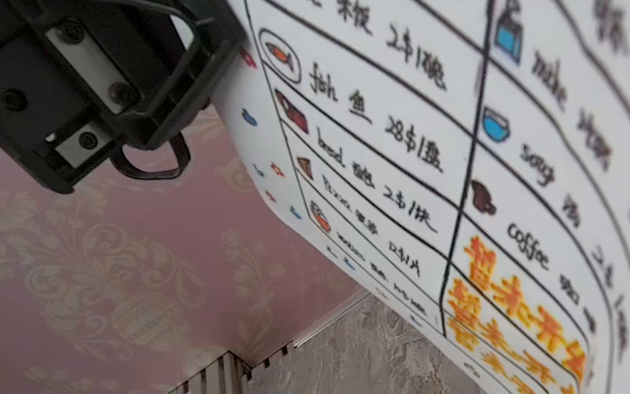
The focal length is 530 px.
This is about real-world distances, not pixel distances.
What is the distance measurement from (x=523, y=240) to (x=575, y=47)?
0.05 metres

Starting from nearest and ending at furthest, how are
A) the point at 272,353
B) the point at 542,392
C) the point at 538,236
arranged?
1. the point at 538,236
2. the point at 542,392
3. the point at 272,353

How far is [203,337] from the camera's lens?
0.80 meters

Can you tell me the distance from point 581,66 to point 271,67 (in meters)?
0.10

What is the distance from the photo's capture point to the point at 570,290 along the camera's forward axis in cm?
11.4

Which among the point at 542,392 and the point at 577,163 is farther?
the point at 542,392

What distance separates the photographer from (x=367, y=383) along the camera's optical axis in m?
0.62

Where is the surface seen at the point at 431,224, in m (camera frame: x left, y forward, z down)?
(-0.035, 0.152, 0.007)

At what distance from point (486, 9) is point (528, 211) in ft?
0.14

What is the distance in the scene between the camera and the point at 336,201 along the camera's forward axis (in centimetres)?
18.9

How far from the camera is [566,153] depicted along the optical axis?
0.09 meters

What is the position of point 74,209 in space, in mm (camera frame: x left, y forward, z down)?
(257, 702, 20)

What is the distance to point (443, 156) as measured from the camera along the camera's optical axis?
0.429 feet

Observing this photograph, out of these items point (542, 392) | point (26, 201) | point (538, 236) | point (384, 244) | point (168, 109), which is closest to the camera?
point (538, 236)

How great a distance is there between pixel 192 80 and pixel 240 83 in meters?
0.02

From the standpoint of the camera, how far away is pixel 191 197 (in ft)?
2.35

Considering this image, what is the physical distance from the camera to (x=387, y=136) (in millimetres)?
144

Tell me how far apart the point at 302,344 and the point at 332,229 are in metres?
0.56

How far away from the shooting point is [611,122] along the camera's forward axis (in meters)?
0.08

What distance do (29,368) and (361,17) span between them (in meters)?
0.79

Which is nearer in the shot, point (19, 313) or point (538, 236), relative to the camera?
point (538, 236)

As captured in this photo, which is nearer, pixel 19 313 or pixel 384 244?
pixel 384 244

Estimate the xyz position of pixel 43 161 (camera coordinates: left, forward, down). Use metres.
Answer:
(0.089, 0.219, -0.009)
